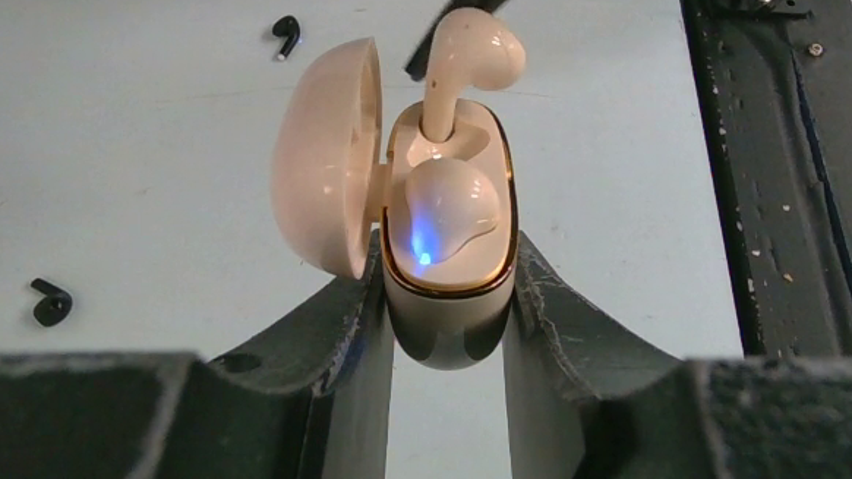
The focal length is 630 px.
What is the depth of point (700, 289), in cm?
35.4
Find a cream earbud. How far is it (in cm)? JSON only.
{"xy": [476, 47], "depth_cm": 11.9}
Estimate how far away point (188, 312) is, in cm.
33.5
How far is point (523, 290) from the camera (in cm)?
10.6
